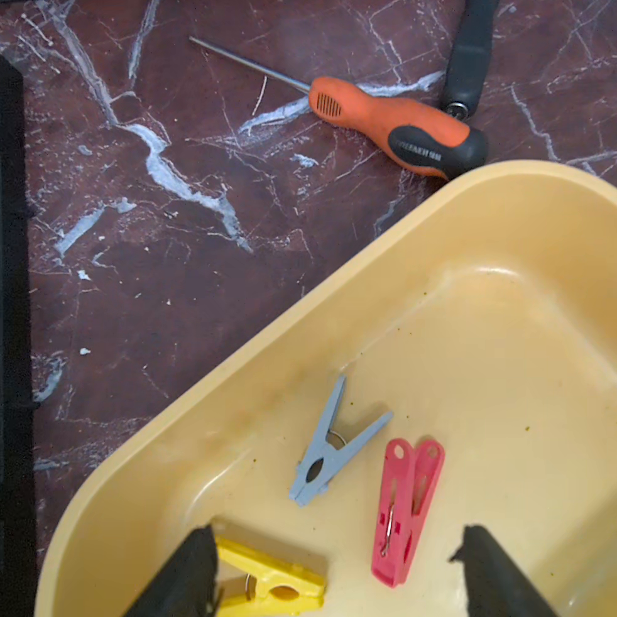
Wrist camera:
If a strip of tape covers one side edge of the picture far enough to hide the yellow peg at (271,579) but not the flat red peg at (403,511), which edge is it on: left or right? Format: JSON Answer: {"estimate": "left"}
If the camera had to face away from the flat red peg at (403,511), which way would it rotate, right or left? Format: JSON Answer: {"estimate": "left"}
